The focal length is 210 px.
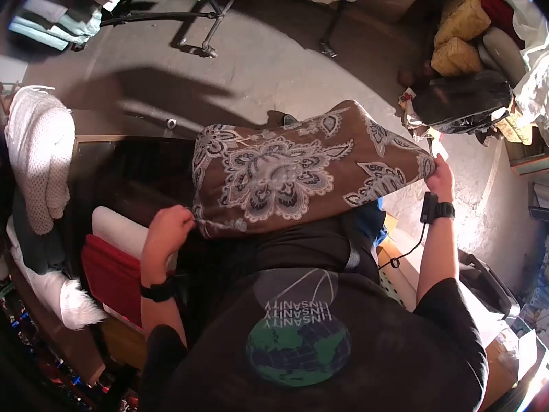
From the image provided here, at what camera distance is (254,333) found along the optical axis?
0.725ft

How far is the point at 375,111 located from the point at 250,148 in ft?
2.981

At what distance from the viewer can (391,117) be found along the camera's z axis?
102.5 centimetres

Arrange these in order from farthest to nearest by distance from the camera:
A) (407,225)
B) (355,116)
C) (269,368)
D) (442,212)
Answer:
(407,225) → (355,116) → (442,212) → (269,368)

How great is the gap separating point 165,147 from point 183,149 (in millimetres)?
175

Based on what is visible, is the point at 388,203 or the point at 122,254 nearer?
the point at 122,254

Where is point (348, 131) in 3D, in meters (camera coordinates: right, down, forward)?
(0.195, -0.195, 0.507)

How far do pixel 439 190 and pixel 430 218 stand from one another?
3.32 inches

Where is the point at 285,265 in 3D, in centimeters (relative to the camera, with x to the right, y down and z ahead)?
(1.7, 9.3, 32.2)

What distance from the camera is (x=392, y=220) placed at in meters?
0.580

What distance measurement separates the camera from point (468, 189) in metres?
1.120

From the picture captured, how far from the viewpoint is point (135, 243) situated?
415mm

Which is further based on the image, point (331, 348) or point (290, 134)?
point (290, 134)

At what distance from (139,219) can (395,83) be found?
1.443m

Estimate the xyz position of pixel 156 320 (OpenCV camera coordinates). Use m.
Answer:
(-0.238, 0.232, 0.328)

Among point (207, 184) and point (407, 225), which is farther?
point (407, 225)

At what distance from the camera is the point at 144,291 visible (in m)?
0.326

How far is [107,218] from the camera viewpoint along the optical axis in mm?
429

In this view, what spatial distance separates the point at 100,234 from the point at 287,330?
50.4 cm

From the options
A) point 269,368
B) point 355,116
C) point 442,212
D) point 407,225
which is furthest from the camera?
point 407,225

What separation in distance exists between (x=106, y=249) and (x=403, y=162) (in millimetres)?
750

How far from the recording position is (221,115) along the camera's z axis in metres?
1.132

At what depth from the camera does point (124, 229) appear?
0.426m
